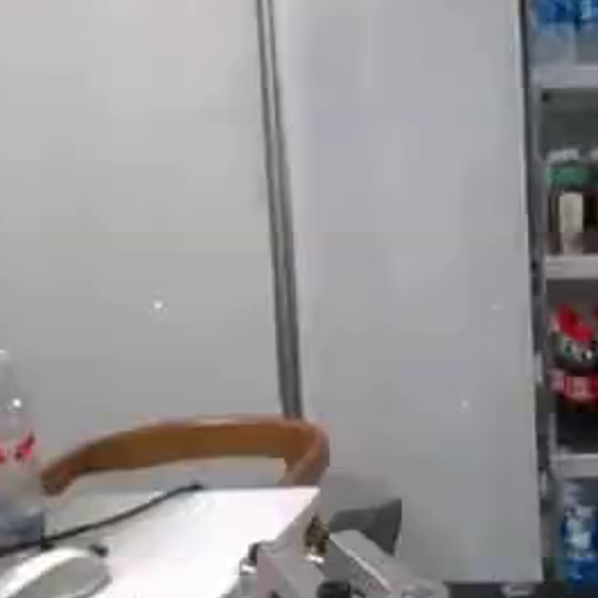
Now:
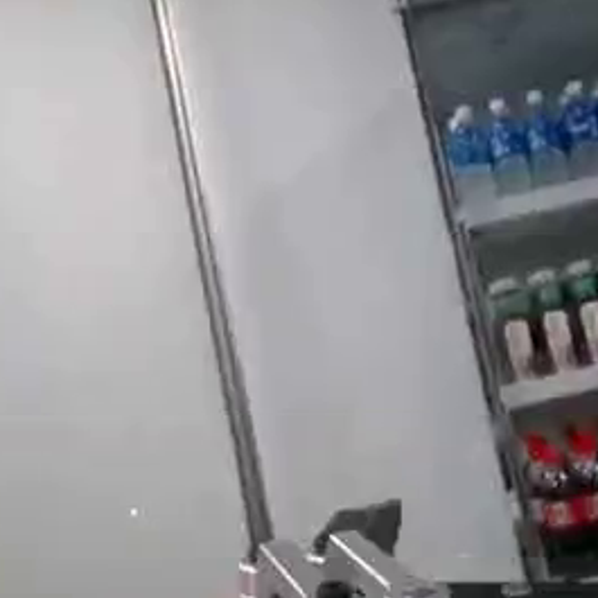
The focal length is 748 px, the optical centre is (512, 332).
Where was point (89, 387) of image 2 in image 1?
[141, 183]
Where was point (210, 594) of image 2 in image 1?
[240, 404]
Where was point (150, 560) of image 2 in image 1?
[182, 359]
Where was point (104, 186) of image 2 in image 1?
out of view
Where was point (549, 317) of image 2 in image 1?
out of view
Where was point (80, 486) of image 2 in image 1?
[124, 277]
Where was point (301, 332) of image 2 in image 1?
[354, 167]
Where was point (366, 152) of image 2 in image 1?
out of view
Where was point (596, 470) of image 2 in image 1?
out of view
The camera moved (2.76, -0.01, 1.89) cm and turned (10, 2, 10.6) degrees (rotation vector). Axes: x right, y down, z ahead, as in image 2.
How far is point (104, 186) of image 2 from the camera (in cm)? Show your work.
Match in image 1: out of view, so can't triangulate
Depth by eye ≈ 195.0 cm
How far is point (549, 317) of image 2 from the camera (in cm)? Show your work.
Match in image 1: out of view, so can't triangulate
Depth by eye ≈ 135.2 cm
